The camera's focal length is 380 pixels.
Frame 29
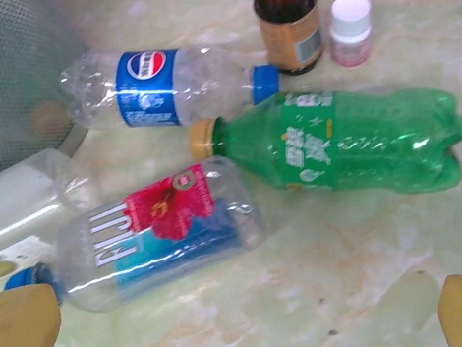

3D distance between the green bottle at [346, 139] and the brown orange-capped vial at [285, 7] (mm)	99
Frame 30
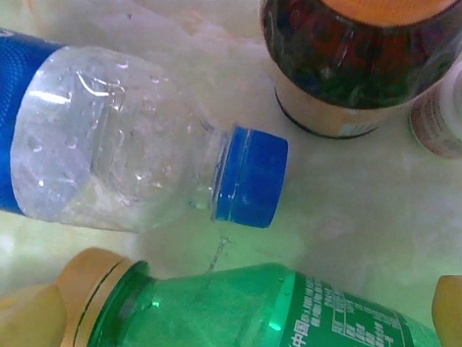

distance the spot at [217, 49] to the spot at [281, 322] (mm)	102
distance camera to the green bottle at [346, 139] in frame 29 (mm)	204
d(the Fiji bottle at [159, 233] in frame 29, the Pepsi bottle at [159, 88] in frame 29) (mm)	100
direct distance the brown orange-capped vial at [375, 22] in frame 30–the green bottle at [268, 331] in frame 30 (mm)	69
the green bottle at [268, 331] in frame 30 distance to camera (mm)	90
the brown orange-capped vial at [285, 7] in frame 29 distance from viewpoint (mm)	238
